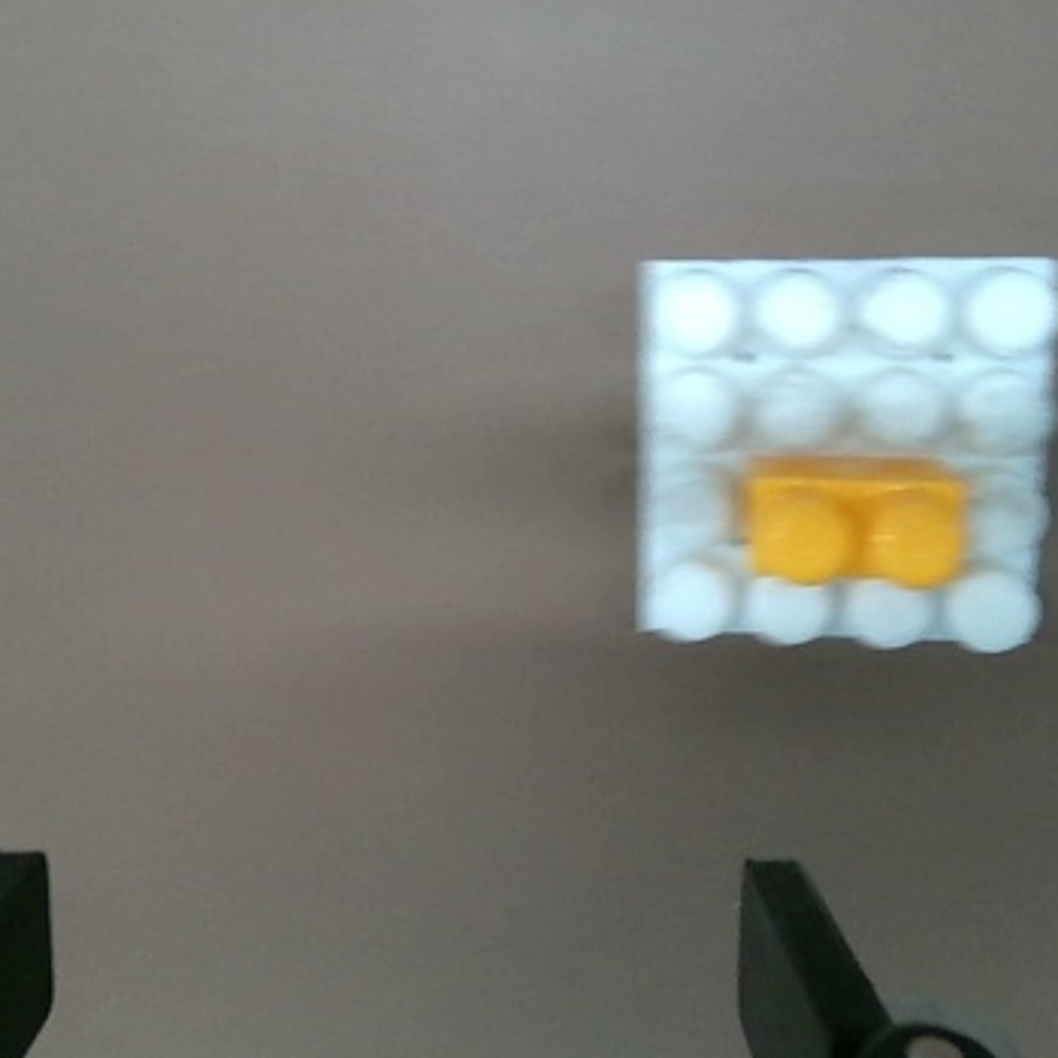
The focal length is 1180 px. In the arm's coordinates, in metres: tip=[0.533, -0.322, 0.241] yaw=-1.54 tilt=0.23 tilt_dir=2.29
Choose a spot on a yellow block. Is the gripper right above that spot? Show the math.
Yellow block: pixel (832, 518)
Where the gripper would land: (572, 451)
Error right in the image: about 0.081 m
Error up in the image: about -0.004 m
Image right, in the arm's axes = (cos(yaw), sin(yaw)) = (cos(-1.54), sin(-1.54)) = (0.031, -1.000)
Image up, in the arm's axes = (-sin(yaw), cos(yaw)) = (1.000, 0.031)
Move = error right * image right + error up * image up = 0.081 * (0.031, -1.000) + (-0.004) * (1.000, 0.031) = (-0.001, -0.081) m
New position = tip + move = (0.533, -0.322) + (-0.001, -0.081) = (0.532, -0.403) m
Distance to move = sqrt((-0.001)^2 + (-0.081)^2) = 0.081 m
Lined up (within 0.02 m)? 0.081 >= 0.02, so no
